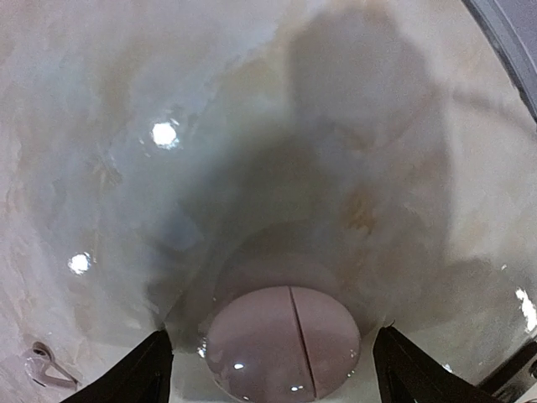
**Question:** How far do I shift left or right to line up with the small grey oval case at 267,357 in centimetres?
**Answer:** Left: 0.2 centimeters

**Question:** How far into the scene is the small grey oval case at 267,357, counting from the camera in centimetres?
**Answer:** 7.3 centimeters

